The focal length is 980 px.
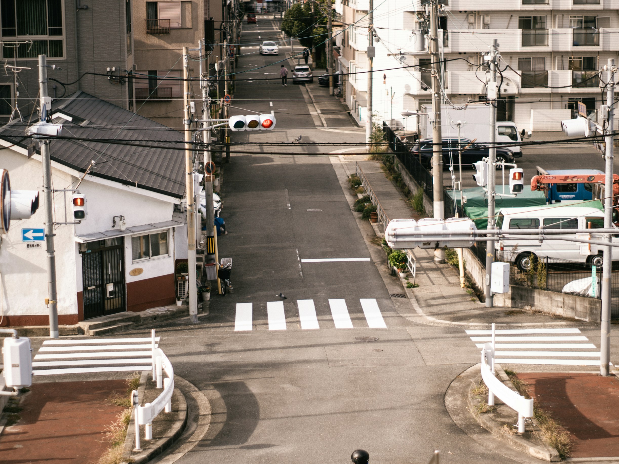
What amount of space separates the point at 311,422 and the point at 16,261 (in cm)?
1098

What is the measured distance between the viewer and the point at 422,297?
31.2m

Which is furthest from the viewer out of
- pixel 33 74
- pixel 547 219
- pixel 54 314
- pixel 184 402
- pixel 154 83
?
pixel 154 83

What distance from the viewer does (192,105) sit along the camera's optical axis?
1232 inches

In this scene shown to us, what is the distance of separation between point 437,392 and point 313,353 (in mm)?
4114

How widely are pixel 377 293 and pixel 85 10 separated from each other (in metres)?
19.3

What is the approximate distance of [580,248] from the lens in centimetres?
3166

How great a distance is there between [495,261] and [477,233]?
15.5 meters

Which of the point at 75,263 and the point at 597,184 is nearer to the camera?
the point at 75,263

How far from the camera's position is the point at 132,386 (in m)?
22.8

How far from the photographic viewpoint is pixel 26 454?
19.0 meters

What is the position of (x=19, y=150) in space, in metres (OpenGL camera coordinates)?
(-7.85, 2.19, -26.64)

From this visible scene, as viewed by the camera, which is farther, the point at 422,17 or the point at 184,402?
the point at 422,17

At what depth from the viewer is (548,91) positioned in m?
56.2

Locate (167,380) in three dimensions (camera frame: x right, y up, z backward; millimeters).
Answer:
(-3011, -3164, -20821)

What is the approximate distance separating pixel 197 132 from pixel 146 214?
371cm

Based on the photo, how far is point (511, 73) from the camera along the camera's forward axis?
182 feet

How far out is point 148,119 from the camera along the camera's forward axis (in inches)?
1711

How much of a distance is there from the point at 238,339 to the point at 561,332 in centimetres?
895

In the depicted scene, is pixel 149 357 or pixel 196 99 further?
pixel 196 99

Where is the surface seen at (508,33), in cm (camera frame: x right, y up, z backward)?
(1106, 1102, -5509)

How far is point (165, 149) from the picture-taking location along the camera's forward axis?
36550 mm

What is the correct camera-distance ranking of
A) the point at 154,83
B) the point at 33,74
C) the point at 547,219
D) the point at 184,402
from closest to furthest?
the point at 184,402, the point at 547,219, the point at 33,74, the point at 154,83
